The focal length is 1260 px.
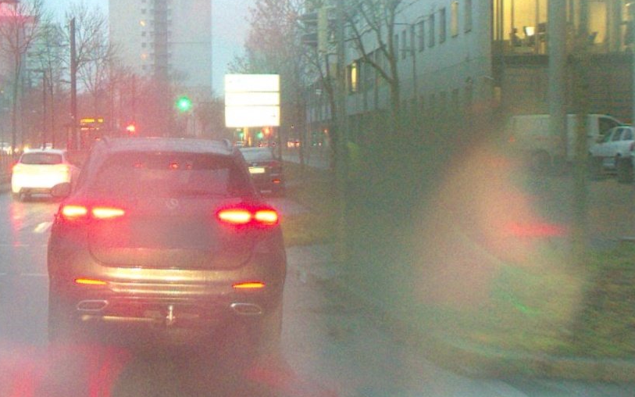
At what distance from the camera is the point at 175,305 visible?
29.2ft

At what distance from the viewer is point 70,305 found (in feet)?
28.7

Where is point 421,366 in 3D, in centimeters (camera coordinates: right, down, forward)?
(74, 116, 936)

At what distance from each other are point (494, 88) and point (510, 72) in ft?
2.75

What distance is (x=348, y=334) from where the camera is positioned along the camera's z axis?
9.06 metres

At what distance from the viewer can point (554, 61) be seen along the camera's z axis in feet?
138

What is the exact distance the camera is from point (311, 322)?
904 centimetres

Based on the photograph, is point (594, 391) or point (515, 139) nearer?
point (594, 391)

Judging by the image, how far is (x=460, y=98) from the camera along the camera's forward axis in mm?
54338

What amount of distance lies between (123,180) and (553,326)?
3600 mm

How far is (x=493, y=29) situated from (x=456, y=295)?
37655 mm

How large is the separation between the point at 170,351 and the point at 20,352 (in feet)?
3.43

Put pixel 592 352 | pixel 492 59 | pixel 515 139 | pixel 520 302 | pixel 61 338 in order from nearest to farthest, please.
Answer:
pixel 61 338
pixel 592 352
pixel 520 302
pixel 515 139
pixel 492 59

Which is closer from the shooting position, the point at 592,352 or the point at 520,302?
the point at 592,352

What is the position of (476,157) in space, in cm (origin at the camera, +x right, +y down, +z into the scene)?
(605, -151, 4945)

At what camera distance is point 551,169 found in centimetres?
4213

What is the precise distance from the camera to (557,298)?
37.5 ft

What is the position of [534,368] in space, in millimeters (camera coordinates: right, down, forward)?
(1535, 1155, 9297)

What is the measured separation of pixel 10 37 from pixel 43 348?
1689 inches

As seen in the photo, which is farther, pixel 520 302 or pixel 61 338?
pixel 520 302

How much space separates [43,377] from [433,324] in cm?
364

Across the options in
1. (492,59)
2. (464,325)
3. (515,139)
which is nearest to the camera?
(464,325)

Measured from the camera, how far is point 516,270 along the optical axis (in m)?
13.5
